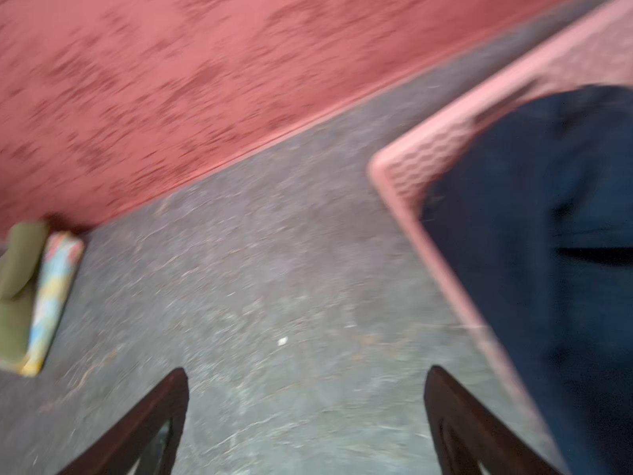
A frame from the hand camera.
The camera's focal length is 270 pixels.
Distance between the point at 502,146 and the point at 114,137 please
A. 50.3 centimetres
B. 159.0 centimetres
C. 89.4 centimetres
A. 50.3 centimetres
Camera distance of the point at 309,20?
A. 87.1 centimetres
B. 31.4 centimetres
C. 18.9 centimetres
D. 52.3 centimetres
B. 31.4 centimetres
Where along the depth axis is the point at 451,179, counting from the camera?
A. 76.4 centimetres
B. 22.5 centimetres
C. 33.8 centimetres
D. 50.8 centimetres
B. 22.5 centimetres
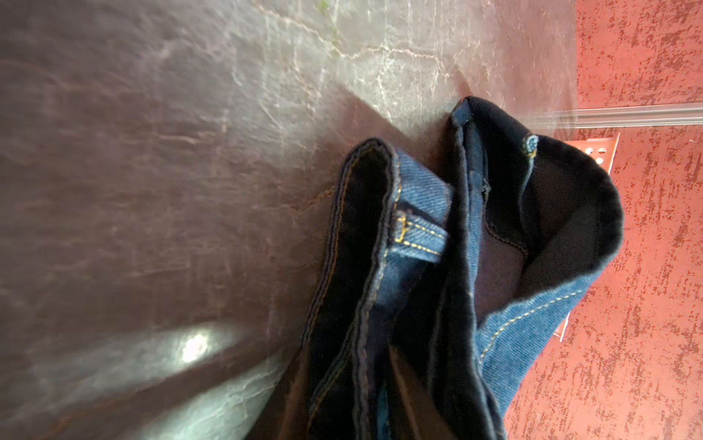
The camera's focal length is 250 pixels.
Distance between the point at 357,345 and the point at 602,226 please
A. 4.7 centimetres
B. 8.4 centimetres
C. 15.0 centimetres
C. 15.0 centimetres
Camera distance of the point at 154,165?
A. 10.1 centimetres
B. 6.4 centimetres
B. 6.4 centimetres
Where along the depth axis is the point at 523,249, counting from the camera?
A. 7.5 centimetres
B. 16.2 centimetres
B. 16.2 centimetres
